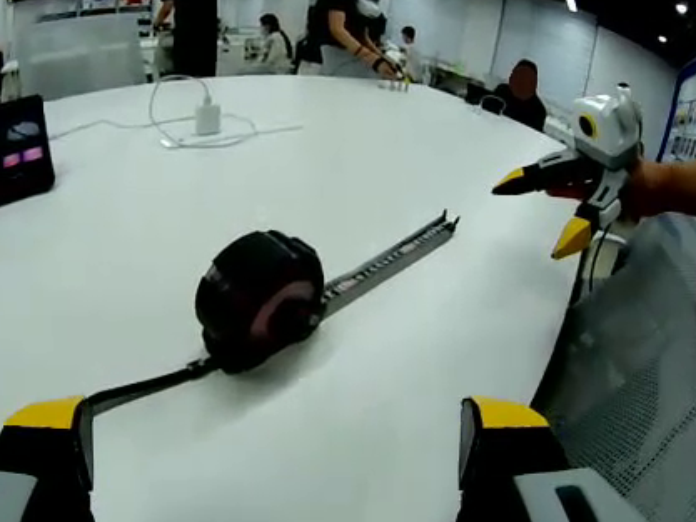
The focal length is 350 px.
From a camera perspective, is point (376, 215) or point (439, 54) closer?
point (376, 215)

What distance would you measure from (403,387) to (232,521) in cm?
14.8

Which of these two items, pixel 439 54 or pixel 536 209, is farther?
pixel 439 54

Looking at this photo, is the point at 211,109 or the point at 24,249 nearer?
the point at 24,249

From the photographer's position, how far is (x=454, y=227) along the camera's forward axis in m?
0.441

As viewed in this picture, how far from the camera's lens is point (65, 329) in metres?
0.202

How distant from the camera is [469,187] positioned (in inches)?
23.70

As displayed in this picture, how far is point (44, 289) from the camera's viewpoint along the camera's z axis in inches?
8.74

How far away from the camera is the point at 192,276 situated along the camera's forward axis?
28.7 centimetres

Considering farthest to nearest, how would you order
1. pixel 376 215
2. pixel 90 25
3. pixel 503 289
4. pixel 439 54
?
pixel 439 54, pixel 90 25, pixel 376 215, pixel 503 289

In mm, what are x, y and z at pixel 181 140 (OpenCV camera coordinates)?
(-276, -203, 522)

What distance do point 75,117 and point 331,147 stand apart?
1.920ft

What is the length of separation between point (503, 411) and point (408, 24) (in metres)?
6.731

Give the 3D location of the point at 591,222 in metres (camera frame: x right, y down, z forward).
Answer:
(0.250, -0.033, 0.295)

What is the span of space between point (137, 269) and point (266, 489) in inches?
8.62

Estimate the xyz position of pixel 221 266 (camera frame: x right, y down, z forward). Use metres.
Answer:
(-0.072, 0.003, 0.194)

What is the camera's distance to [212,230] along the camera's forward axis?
0.344 m

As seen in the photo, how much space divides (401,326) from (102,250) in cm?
28.6

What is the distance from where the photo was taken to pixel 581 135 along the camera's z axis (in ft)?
1.039

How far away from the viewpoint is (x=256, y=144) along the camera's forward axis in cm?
56.6

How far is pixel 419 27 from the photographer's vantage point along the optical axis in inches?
201.32

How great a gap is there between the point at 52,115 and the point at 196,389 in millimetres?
815

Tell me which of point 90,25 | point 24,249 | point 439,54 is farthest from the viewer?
point 439,54
